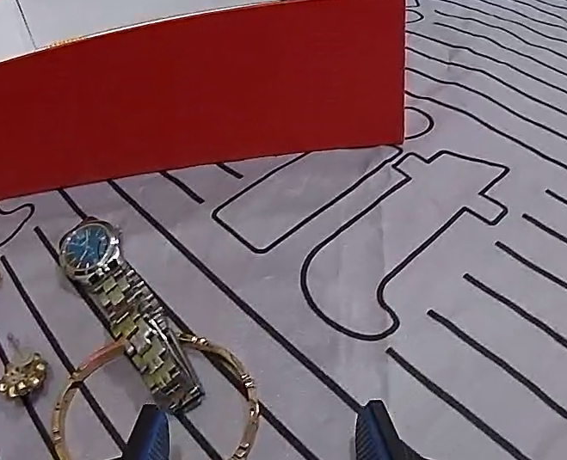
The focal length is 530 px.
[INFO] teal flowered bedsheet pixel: no teal flowered bedsheet in view
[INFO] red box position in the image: (173, 107)
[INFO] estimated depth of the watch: 18 cm
